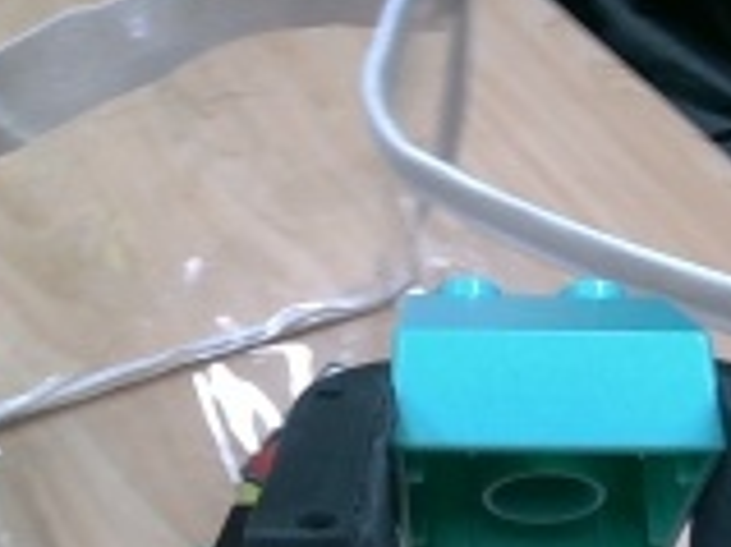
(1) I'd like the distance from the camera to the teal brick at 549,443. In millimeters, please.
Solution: 89
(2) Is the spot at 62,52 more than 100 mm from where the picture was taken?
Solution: yes
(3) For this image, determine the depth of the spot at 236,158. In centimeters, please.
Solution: 50.3
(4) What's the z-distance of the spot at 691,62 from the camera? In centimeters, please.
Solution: 175.4
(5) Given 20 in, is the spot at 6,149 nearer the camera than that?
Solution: yes
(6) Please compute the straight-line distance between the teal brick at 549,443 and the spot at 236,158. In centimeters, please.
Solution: 42.7
